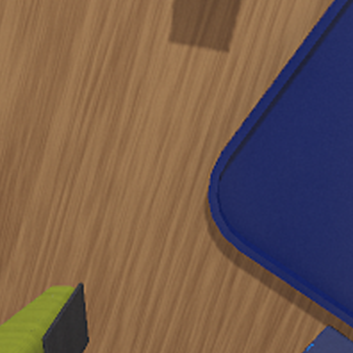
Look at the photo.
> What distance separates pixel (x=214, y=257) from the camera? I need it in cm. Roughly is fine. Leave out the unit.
36
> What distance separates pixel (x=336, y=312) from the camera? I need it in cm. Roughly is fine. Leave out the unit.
34
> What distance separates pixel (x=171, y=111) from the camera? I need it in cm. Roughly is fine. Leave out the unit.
33
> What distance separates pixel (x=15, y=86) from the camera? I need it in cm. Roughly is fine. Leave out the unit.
35
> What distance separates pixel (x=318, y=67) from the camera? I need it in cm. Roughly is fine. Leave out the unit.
29
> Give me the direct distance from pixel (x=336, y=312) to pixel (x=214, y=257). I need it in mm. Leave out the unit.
86
